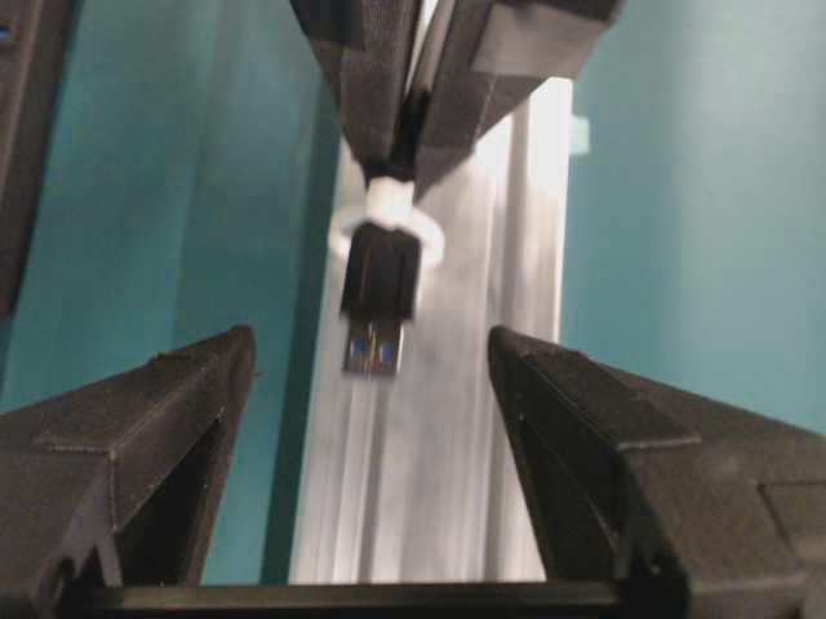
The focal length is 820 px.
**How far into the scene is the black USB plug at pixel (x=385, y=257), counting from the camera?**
Depth: 0.152 m.

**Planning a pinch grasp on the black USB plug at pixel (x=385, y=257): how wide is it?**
Somewhere near 0.013 m.

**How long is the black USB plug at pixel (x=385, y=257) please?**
0.028 m.

